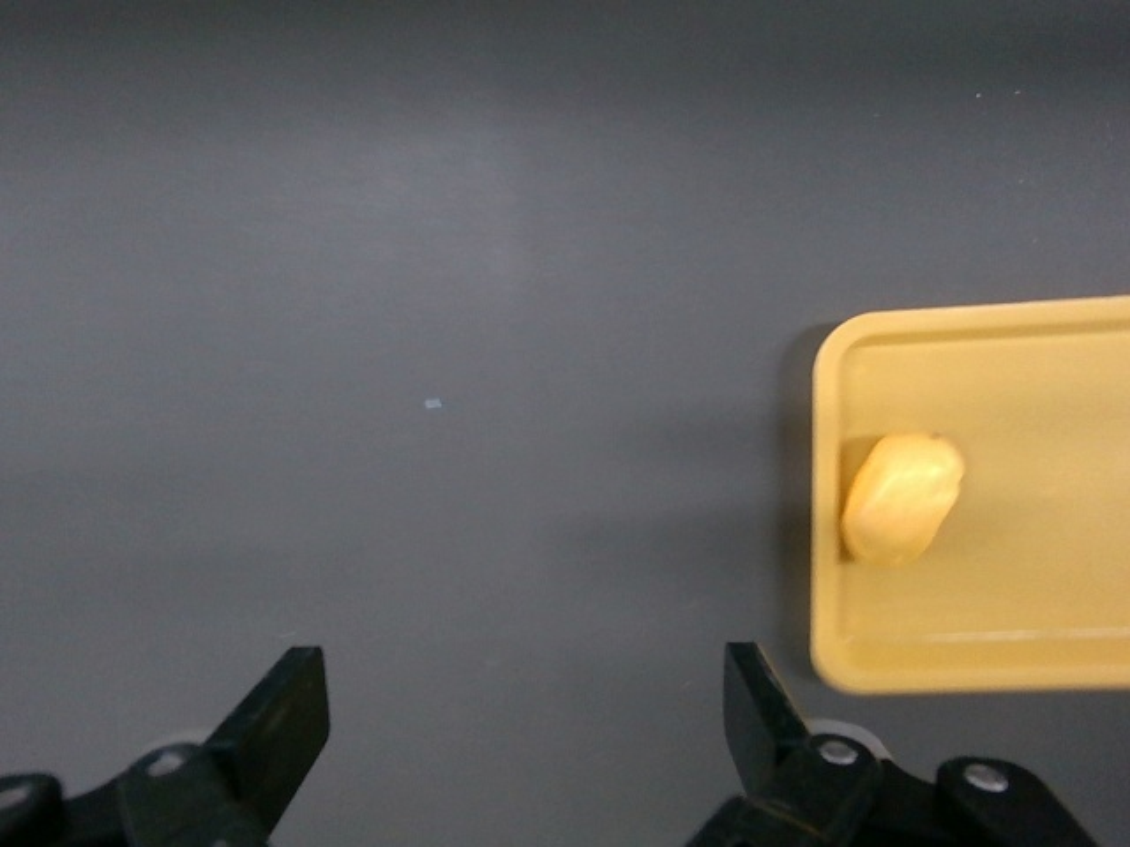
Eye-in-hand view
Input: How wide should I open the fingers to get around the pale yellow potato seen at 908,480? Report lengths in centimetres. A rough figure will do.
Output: I'd estimate 6cm.
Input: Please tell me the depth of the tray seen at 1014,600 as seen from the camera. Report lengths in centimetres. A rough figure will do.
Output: About 48cm from the camera.
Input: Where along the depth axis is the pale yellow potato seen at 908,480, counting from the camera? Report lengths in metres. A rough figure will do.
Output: I'd say 0.42m.
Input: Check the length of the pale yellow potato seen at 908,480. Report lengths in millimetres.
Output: Roughly 92mm.
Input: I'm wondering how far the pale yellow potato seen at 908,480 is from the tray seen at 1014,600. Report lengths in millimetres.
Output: Straight line: 149mm.
